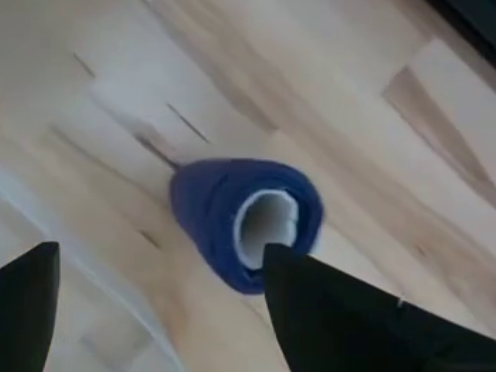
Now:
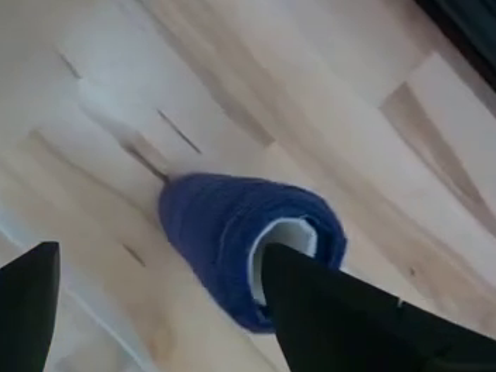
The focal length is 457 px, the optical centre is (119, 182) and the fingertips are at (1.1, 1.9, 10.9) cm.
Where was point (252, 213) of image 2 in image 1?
[238, 186]
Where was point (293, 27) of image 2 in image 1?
[294, 21]
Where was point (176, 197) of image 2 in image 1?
[186, 184]
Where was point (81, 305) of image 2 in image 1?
[98, 285]
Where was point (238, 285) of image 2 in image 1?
[225, 248]
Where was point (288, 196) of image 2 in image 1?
[270, 170]
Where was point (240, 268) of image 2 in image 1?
[227, 234]
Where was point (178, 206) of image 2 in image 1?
[187, 192]
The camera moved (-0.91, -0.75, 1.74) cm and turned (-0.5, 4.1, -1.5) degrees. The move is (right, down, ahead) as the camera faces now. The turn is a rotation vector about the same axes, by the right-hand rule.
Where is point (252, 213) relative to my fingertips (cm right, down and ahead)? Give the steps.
Same point in image 1: (238, 186)
Lens distortion: small
With the camera's turn undone = (238, 186) rotated by (0.5, -4.1, 1.5) degrees = (204, 185)
Disparity in x = 204 − 252 = -48 px
Pixels from centre = 204 − 119 = 85 px
Depth = (focal length × move right − pixels from centre × move ahead) / disparity = (457 × (-0.91) − 85 × 1.74) / (-48) = (-415.87 − 147.9) / (-48) = -563.77 / (-48) = 11.7 cm
Right of the camera = (x − centre x) × depth / focal length = (252 − 119) × 11.7 / 457 = 3.4 cm
Down from the camera = (y − centre y) × depth / focal length = (213 − 182) × 11.7 / 457 = 0.8 cm
From the fingertips = (right, down, depth) − fingertips = (3.4, 0.8, 11.7) − (1.1, 1.9, 10.9) = (2.3, -1.1, 0.8) cm
Between the fingers? maybe
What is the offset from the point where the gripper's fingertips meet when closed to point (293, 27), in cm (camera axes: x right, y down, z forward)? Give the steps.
Same point in image 1: (294, 21)
Lens distortion: small
With the camera's turn undone = (294, 21) rotated by (0.5, -4.1, 1.5) degrees = (262, 25)
Disparity in x = 262 − 293 = -31 px
Pixels from centre = 262 − 119 = 143 px
Depth = (focal length × move right − pixels from centre × move ahead) / disparity = (457 × (-0.91) − 143 × 1.74) / (-31) = (-415.87 − 248.82) / (-31) = -664.69 / (-31) = 21.4 cm
Right of the camera ≈ 8.3 cm
Down from the camera ≈ -7.4 cm
From the fingertips = (right, down, depth) − fingertips = (8.3, -7.4, 21.4) − (1.1, 1.9, 10.9) = (7.2, -9.3, 10.5) cm
Between the fingers? no
